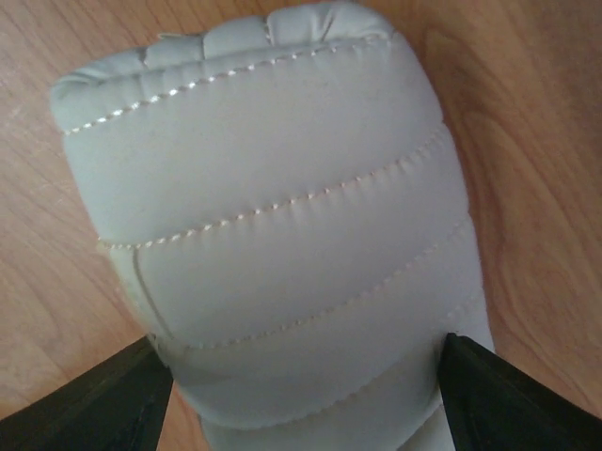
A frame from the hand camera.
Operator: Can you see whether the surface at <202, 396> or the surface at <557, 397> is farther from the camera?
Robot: the surface at <202, 396>
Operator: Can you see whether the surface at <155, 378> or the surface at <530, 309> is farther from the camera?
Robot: the surface at <530, 309>
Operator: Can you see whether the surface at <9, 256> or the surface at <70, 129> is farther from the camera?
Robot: the surface at <9, 256>
